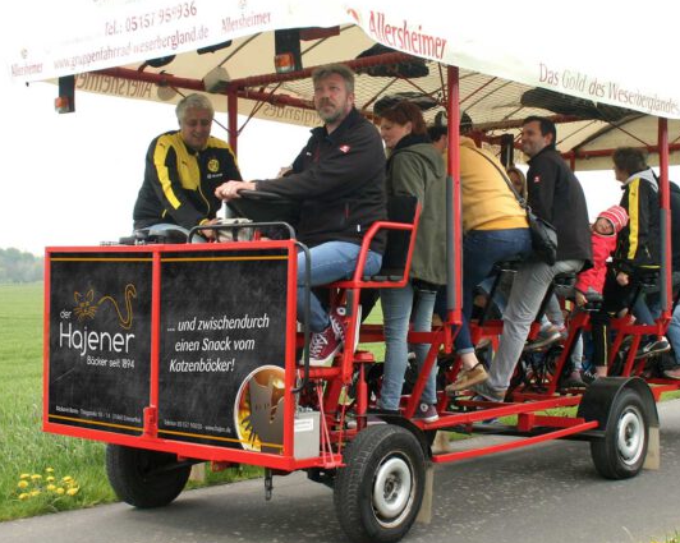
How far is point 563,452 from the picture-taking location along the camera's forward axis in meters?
9.23

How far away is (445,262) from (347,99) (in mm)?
1115

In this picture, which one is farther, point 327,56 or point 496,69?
point 327,56

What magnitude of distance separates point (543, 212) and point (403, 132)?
142cm

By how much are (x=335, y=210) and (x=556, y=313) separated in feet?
10.1

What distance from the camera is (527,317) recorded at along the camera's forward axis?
24.6 ft

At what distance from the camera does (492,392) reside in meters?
7.45

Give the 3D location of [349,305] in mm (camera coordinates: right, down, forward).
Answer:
(52, 185, 5877)

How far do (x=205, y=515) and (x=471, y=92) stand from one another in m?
4.39

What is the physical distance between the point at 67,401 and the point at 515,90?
15.2 ft

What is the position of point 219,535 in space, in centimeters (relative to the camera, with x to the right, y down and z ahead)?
(-67, 147, 614)

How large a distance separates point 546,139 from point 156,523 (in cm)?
377

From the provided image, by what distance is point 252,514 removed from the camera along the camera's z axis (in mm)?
6694

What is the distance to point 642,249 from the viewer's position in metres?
8.72

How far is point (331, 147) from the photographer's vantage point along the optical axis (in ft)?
20.6

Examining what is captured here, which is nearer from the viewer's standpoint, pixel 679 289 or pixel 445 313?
pixel 445 313

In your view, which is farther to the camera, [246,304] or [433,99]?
[433,99]

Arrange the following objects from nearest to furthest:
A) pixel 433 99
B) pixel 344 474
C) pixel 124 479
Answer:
pixel 344 474 < pixel 124 479 < pixel 433 99

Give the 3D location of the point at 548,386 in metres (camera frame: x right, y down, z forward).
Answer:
(1.67, 0.92, 8.69)

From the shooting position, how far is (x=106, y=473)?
7075 mm

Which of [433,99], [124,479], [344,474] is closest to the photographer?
[344,474]

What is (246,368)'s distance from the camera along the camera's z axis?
18.3ft

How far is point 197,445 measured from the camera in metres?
5.74
